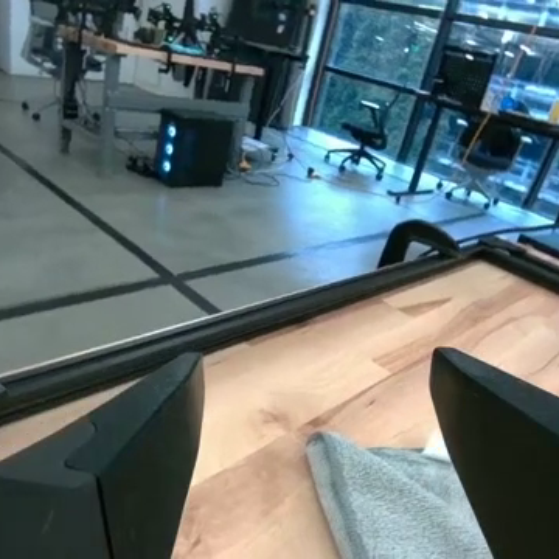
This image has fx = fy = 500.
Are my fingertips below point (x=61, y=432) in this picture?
no

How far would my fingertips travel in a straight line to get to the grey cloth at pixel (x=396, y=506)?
19.8 centimeters

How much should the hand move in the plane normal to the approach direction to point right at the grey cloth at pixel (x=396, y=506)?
right 5.8 centimeters / down 14.9 centimeters

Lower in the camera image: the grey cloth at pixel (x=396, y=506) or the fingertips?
the grey cloth at pixel (x=396, y=506)

